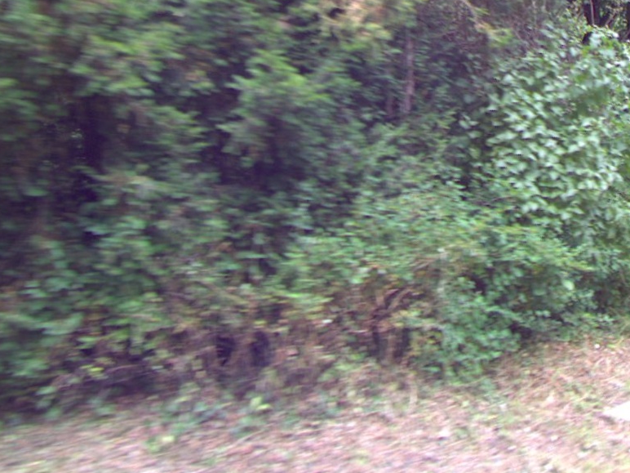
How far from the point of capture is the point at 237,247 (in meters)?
4.25

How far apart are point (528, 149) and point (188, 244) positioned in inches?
96.7

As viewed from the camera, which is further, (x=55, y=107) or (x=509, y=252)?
(x=509, y=252)

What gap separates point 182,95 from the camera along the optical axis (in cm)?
397

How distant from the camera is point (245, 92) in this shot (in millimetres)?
3665

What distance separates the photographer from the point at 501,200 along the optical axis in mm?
5018

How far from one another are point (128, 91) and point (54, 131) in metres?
1.26

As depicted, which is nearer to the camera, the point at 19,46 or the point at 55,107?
the point at 19,46

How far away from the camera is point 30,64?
338 cm

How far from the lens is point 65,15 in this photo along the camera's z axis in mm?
3389

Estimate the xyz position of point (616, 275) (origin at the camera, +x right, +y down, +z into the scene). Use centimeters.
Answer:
(239, 29, 645)

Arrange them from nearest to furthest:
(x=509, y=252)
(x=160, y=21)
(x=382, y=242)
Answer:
(x=160, y=21), (x=382, y=242), (x=509, y=252)

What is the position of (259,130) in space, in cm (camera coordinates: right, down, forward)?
(-27, -50, 390)

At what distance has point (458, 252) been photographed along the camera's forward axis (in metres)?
4.75

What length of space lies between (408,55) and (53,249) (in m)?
2.52

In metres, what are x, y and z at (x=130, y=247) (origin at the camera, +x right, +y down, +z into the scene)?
(-0.85, 0.05, 3.79)

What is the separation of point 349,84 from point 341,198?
2.11ft

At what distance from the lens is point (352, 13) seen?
381 centimetres

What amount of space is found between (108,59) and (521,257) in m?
2.79

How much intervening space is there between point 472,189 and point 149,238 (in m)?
2.41

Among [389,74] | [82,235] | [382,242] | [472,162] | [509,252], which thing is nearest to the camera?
[82,235]

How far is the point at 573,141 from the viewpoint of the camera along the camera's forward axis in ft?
17.0
